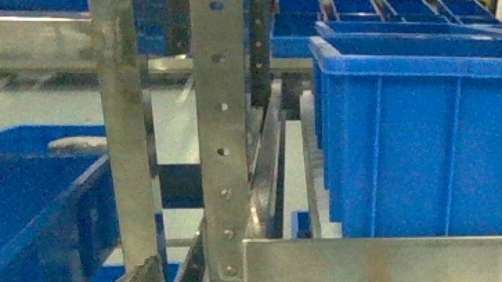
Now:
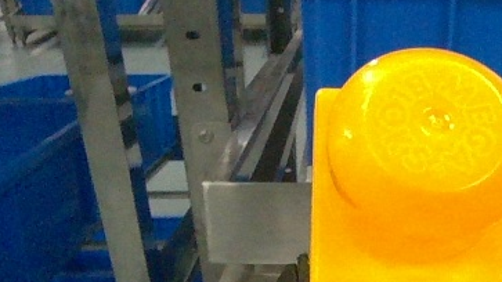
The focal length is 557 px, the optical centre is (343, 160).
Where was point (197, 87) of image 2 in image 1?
[220, 152]
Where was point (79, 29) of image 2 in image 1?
[123, 104]
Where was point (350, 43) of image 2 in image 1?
[375, 121]
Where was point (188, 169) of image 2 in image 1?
[208, 224]
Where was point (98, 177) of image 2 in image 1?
[127, 234]
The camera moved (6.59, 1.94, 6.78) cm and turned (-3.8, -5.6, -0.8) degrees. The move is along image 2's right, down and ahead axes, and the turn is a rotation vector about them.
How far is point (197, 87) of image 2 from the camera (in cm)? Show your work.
Same point in image 1: (220, 152)
Lens distortion: small
Corrected for the turn = (220, 152) rotated by (3.8, 5.6, 0.8) degrees = (276, 114)
Shift in x = 276 - 197 = 79 px
Pixels from centre = 276 - 343 = -67 px
Depth = (focal length * move right - pixels from centre * move ahead) / shift = (557 * 6.59 - (-67) * 6.78) / 79 = (3670.63 - (-454.26)) / 79 = 4124.89 / 79 = 52.2 cm
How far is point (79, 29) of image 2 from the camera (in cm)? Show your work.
Same point in image 1: (123, 104)
Lens distortion: small
Corrected for the turn = (123, 104) rotated by (3.8, 5.6, 0.8) degrees = (183, 66)
Shift in x = 183 - 79 = 104 px
Pixels from centre = 183 - 343 = -160 px
Depth = (focal length * move right - pixels from centre * move ahead) / shift = (557 * 6.59 - (-160) * 6.78) / 104 = (3670.63 - (-1084.8)) / 104 = 4755.43 / 104 = 45.7 cm
